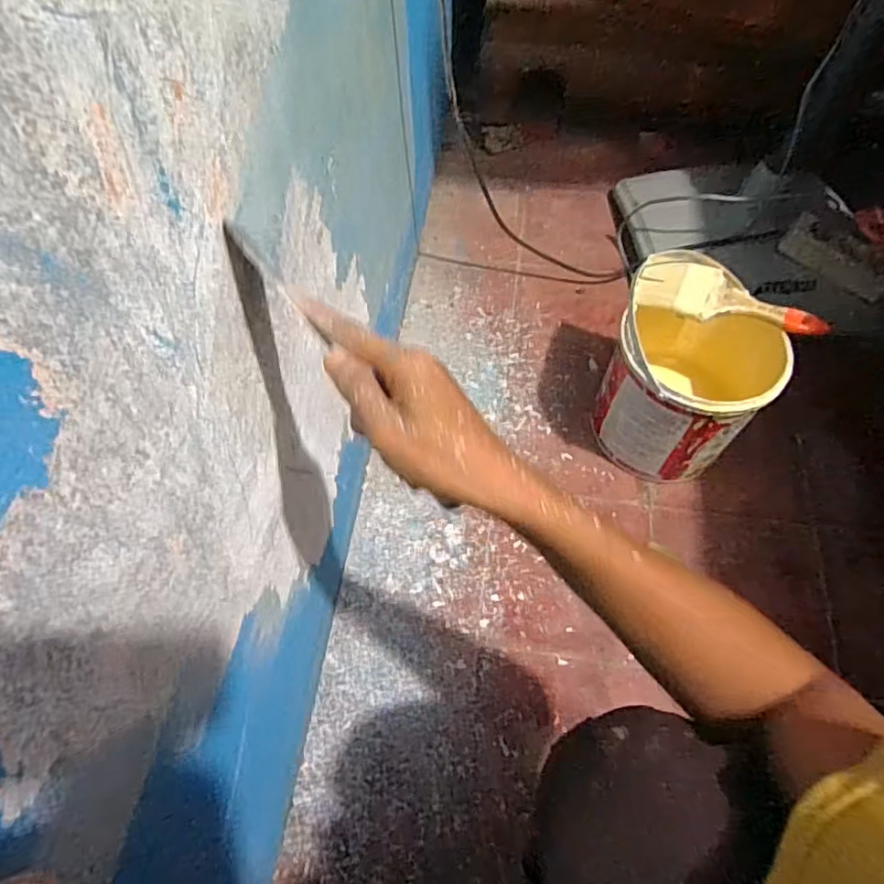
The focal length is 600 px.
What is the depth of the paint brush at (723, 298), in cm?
69.6
